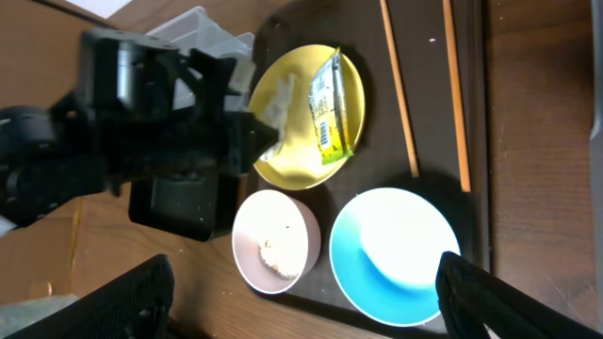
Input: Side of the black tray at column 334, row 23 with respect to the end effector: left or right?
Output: right
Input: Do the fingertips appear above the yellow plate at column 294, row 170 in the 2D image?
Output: no
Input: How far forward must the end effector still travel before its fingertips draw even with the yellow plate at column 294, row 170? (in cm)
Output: 29.1
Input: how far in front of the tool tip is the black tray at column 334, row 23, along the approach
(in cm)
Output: 35.9
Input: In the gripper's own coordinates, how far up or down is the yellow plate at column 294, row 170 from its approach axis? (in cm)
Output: down: 9.8
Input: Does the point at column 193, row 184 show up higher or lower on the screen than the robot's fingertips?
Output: higher
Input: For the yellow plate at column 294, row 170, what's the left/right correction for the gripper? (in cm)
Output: left: 0.8
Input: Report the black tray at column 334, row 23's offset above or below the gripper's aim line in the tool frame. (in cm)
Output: up: 7.8
